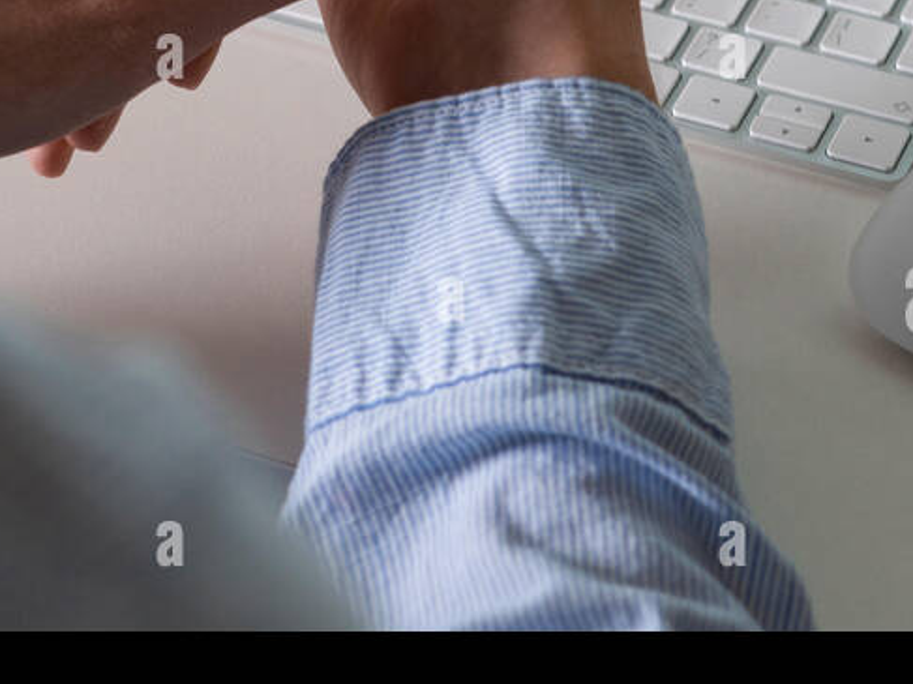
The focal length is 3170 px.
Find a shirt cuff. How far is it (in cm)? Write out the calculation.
Location: (516, 250)
Endpoints: (321, 259), (705, 246)
Apparent size = √((705 − 321)² + (259 − 246)²) = 384 px
Real size ≈ 8.2 cm
Depth = focal length × real size / apparent size = 3170 × 8.2 / 384 = 67.7 cm
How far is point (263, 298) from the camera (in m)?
0.739
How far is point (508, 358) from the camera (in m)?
0.639
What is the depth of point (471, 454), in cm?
63.3
